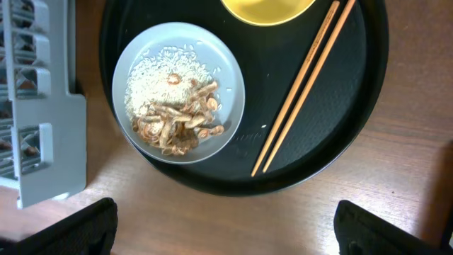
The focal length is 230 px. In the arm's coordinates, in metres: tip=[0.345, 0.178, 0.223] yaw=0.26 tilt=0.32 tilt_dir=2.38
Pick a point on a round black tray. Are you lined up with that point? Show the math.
Round black tray: at (270, 49)
Where the gripper would land: (253, 127)
Gap right in the picture: about 0.018 m
Gap up in the picture: about 0.103 m
Picture right, in the arm's axes = (cos(yaw), sin(yaw)) = (cos(0.26), sin(0.26)) = (0.966, 0.257)
Picture up, in the arm's axes = (-sin(yaw), cos(yaw)) = (-0.257, 0.966)
Move = gap right * picture right + gap up * picture up = 0.018 * (0.966, 0.257) + 0.103 * (-0.257, 0.966) = (-0.009, 0.104) m
Goal = tip + move = (0.345, 0.178) + (-0.009, 0.104) = (0.336, 0.282) m
Distance to move = sqrt((-0.009)^2 + 0.104^2) = 0.104 m
Lined up (within 0.02 m)? 0.104 >= 0.02, so no
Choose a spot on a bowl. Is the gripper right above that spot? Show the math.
Bowl: at (172, 35)
Where the gripper would land: (253, 127)
Gap right in the picture: about -0.109 m
Gap up in the picture: about 0.122 m
Picture right, in the arm's axes = (cos(yaw), sin(yaw)) = (cos(0.26), sin(0.26)) = (0.966, 0.257)
Picture up, in the arm's axes = (-sin(yaw), cos(yaw)) = (-0.257, 0.966)
Move = gap right * picture right + gap up * picture up = -0.109 * (0.966, 0.257) + 0.122 * (-0.257, 0.966) = (-0.137, 0.090) m
Goal = tip + move = (0.345, 0.178) + (-0.137, 0.090) = (0.208, 0.268) m
Distance to move = sqrt((-0.137)^2 + 0.090^2) = 0.164 m
Lined up (within 0.02 m)? 0.164 >= 0.02, so no
